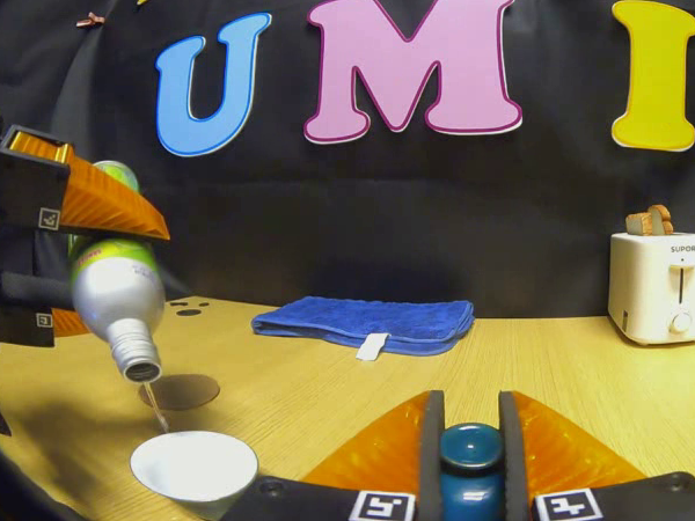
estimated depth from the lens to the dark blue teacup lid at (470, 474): 3.6 inches
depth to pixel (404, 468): 3.7 inches
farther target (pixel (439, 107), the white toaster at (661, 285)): Pixel (439, 107)
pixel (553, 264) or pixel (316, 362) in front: Pixel (316, 362)
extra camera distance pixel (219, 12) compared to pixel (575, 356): 8.3 inches
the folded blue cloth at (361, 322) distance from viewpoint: 24.7 inches
